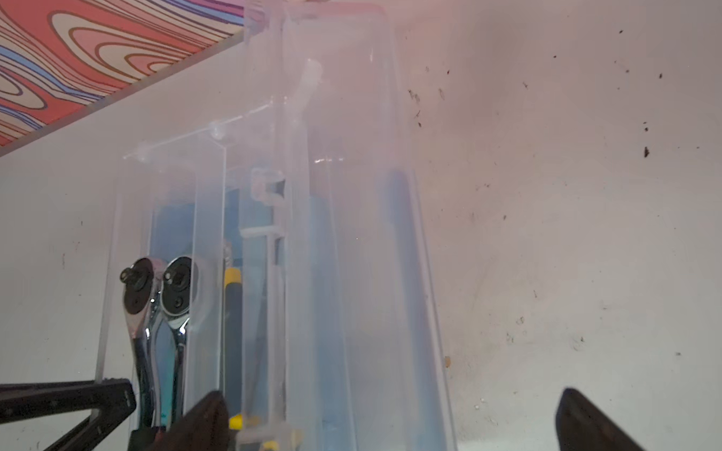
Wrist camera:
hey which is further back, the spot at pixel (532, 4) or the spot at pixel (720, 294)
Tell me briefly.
The spot at pixel (532, 4) is more distant.

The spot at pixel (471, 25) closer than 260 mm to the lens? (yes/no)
no

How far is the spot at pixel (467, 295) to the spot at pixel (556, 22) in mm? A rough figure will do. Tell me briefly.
237 mm

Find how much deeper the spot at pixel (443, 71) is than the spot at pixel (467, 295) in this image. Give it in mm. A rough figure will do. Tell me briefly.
Close to 49 mm.

